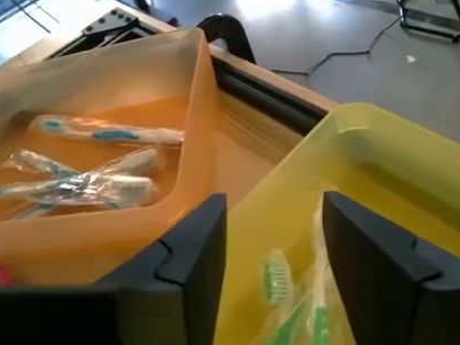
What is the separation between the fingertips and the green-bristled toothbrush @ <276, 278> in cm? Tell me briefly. About 12.1 cm straight-line.
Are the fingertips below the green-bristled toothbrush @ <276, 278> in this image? No.
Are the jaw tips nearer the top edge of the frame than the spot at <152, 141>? No.
